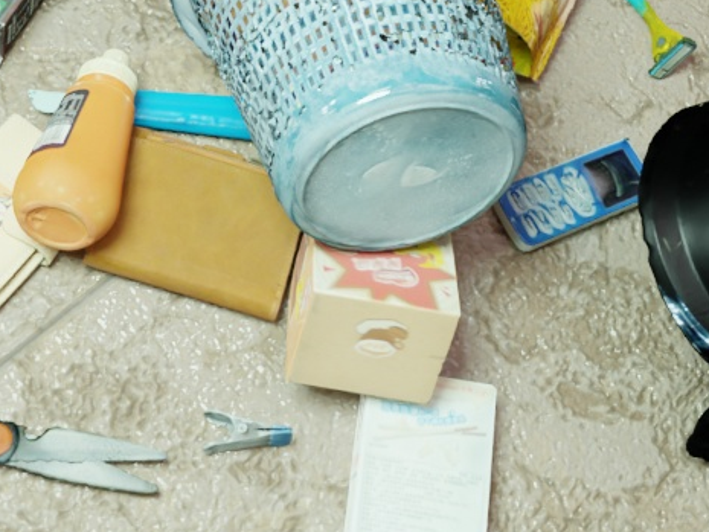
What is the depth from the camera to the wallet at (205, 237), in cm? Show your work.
Opposite edges: (86, 249), (282, 308)
True span across the view ≈ 13.6 cm
Span in the image = √((282 − 86)² + (308 − 249)²) = 205 px
Focal length ≈ 1400 px
Depth = focal length × true span ÷ span in the image = 1400 × 13.6 ÷ 205 = 92.9 cm
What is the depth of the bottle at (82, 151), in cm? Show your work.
Opposite edges: (125, 54), (33, 240)
True span across the view ≈ 13.4 cm
Span in the image = √((125 − 33)² + (240 − 54)²) = 208 px
Depth = focal length × true span ÷ span in the image = 1400 × 13.4 ÷ 208 = 90.2 cm
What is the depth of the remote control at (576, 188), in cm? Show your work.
Opposite edges: (500, 223), (641, 165)
True span across the view ≈ 11.0 cm
Span in the image = √((641 − 500)² + (223 − 165)²) = 152 px
Depth = focal length × true span ÷ span in the image = 1400 × 11.0 ÷ 152 = 101.3 cm
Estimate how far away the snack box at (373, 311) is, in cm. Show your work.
Opposite edges: (286, 319), (460, 319)
True span across the view ≈ 11.0 cm
Span in the image = 460 − 286 = 174 px
Depth = focal length × true span ÷ span in the image = 1400 × 11.0 ÷ 174 = 88.5 cm
